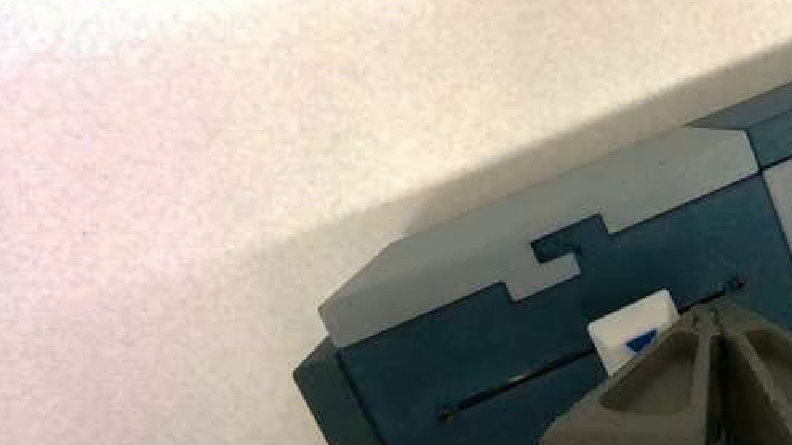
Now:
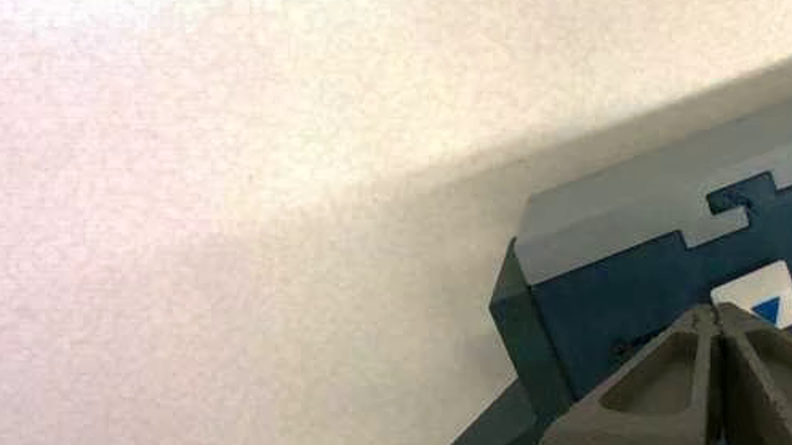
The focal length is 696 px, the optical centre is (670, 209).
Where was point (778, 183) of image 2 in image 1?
[610, 226]
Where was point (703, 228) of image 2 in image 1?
[529, 278]
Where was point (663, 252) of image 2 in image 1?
[486, 306]
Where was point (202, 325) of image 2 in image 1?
[35, 396]
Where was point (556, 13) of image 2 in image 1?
[416, 49]
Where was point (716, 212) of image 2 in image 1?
[543, 260]
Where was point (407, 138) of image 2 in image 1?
[259, 185]
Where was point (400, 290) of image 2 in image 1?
[259, 348]
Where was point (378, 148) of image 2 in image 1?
[228, 197]
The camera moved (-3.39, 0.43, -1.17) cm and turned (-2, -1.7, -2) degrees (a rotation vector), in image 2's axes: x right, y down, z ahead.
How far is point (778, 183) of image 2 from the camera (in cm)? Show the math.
In image 1: (610, 226)
Lens distortion: small
Corrected for the turn = (610, 226) rotated by (2, 1.7, 2) degrees = (631, 200)
Disparity in x = 631 − 778 = -147 px
Pixels from centre = 631 − 670 = -39 px
Depth = (focal length × move right − pixels from centre × move ahead) ÷ disparity = (696 × (-3.39) − (-39) × (-1.17)) ÷ (-147) = (-2359.44 − 45.63) ÷ (-147) = -2405.07 ÷ (-147) = 16.4 cm
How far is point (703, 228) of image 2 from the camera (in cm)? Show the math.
In image 1: (529, 278)
Lens distortion: small
Corrected for the turn = (529, 278) rotated by (2, 1.7, 2) degrees = (549, 249)
Disparity in x = 549 − 703 = -154 px
Pixels from centre = 549 − 670 = -121 px
Depth = (focal length × move right − pixels from centre × move ahead) ÷ disparity = (696 × (-3.39) − (-121) × (-1.17)) ÷ (-154) = (-2359.44 − 141.57) ÷ (-154) = -2501.01 ÷ (-154) = 16.2 cm
